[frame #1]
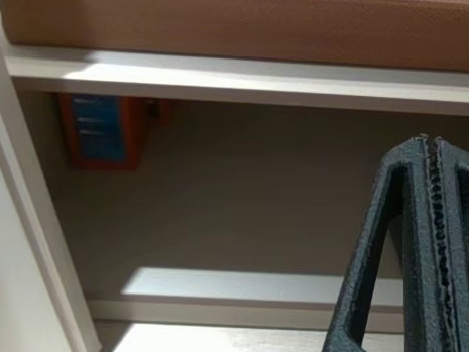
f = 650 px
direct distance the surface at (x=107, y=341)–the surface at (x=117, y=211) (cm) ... 21.5
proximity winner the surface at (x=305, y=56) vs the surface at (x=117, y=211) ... surface at (x=305, y=56)
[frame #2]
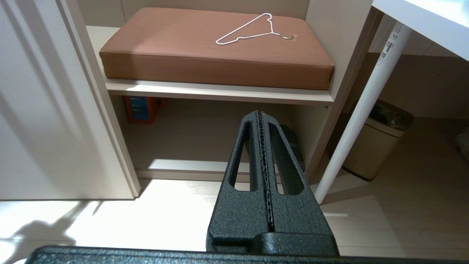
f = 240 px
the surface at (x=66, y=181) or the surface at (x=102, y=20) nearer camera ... surface at (x=66, y=181)
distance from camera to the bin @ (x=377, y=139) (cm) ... 87.5
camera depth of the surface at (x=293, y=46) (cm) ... 75.1
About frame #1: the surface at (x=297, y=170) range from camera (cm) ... 113.5
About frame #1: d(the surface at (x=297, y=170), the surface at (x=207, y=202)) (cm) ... 16.5
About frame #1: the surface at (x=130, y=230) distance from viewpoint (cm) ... 106.8
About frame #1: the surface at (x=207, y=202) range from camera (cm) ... 109.8
